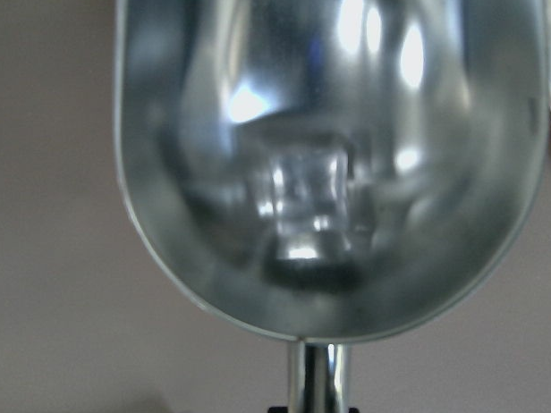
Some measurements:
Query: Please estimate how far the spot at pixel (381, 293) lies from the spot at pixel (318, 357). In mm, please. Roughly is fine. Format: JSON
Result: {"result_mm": 20}
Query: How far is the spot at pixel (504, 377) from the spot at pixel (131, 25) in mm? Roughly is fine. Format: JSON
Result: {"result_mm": 349}
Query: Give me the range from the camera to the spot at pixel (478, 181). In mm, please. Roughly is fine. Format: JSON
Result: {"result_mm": 106}
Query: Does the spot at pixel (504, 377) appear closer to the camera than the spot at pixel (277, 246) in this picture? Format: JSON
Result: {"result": false}
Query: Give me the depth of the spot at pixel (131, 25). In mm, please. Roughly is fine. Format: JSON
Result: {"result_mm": 125}
